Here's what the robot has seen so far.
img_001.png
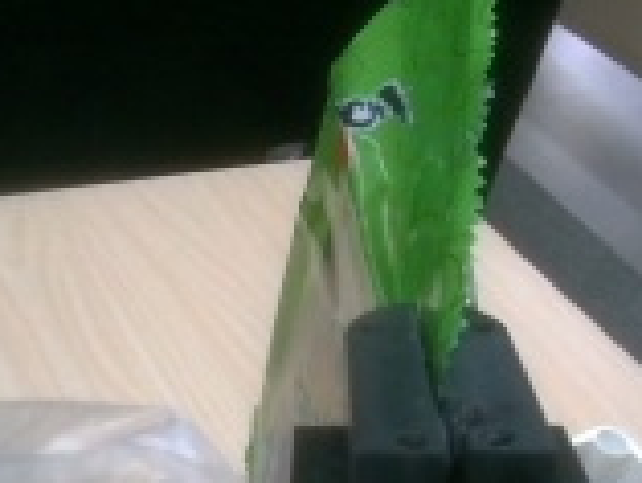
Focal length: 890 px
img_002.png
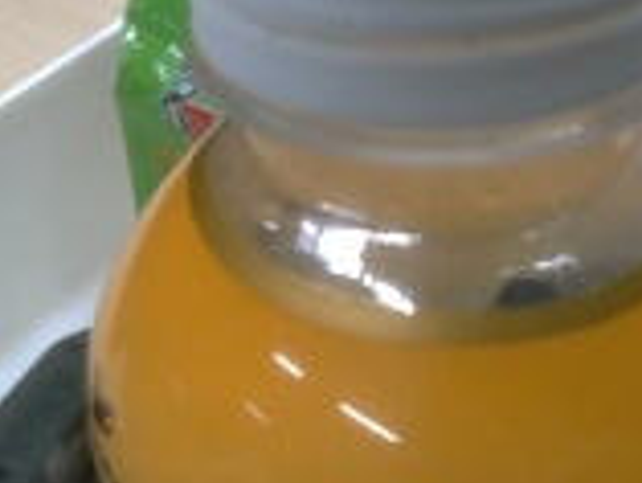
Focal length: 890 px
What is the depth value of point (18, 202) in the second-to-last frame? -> 62.8 centimetres
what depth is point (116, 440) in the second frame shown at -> 7.0 centimetres
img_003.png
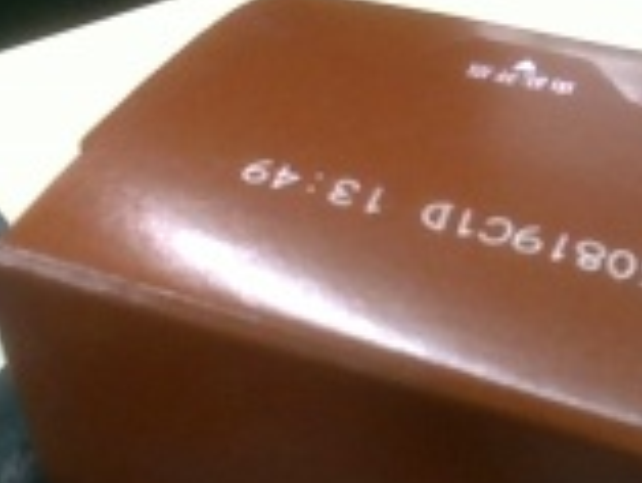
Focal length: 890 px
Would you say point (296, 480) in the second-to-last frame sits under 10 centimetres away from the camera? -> yes
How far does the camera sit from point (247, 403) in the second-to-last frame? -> 6.1 centimetres
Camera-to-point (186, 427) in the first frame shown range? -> 31.2 centimetres
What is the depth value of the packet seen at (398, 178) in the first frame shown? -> 12.6 centimetres
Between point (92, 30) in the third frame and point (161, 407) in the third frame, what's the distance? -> 47.6 centimetres
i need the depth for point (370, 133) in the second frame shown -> 5.6 centimetres
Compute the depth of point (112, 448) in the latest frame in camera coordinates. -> 5.9 centimetres
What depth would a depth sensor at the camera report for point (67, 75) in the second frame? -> 28.9 centimetres
